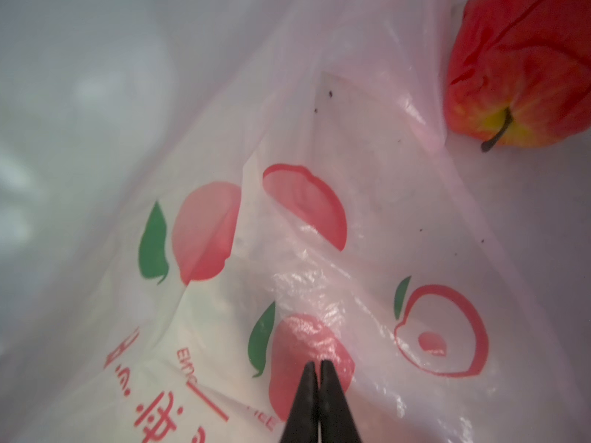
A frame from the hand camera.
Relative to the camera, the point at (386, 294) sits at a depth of 14 cm.
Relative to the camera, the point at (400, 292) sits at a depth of 14 cm.
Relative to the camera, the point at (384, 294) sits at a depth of 14 cm.
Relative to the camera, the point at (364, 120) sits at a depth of 15 cm.
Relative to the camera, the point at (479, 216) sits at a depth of 13 cm.
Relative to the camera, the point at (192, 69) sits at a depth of 19 cm.
